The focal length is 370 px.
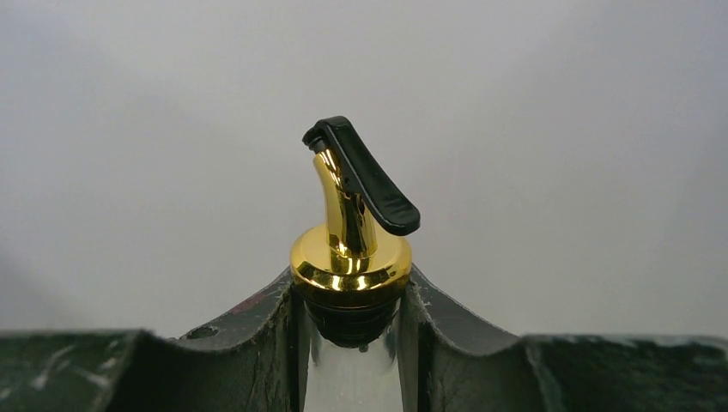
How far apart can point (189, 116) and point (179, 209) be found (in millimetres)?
100

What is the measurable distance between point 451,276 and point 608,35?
0.823ft

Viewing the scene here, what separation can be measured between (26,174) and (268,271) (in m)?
0.261

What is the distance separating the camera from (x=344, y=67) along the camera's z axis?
12.09 inches

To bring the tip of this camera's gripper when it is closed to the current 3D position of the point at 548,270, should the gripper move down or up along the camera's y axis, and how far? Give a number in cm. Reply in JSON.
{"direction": "down", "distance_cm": 4.3}

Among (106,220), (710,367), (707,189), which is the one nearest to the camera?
(710,367)

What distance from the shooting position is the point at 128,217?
1.275 ft

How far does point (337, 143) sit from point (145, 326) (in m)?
0.494

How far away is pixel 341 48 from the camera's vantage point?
0.987 ft

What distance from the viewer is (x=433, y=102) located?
31.4cm

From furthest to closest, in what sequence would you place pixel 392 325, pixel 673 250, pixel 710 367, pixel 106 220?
pixel 106 220 → pixel 673 250 → pixel 392 325 → pixel 710 367

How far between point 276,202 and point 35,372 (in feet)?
1.125

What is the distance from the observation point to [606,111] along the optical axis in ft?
0.999

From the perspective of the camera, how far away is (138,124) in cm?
34.1

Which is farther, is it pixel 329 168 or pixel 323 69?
pixel 323 69

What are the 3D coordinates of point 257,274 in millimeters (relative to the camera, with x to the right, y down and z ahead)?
(-118, 73, 412)

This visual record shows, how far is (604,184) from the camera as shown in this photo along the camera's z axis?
0.331 meters

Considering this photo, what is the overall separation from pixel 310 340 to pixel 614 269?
36.8 cm

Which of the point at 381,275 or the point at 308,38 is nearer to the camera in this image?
the point at 381,275

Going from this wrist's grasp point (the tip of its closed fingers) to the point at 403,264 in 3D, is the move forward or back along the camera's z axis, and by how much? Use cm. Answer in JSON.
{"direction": "back", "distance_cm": 4.5}

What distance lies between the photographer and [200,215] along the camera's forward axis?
38.2 centimetres

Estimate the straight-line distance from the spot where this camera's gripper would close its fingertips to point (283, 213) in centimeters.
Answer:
23.8

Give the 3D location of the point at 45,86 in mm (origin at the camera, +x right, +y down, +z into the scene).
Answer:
(-286, -110, 328)

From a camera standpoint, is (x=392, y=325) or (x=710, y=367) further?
(x=392, y=325)

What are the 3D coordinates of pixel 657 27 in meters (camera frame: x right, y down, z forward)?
(0.220, -0.137, 0.276)

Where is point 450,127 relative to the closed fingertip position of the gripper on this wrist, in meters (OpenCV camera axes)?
(0.079, -0.091, 0.173)

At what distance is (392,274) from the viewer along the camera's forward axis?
10.1 centimetres
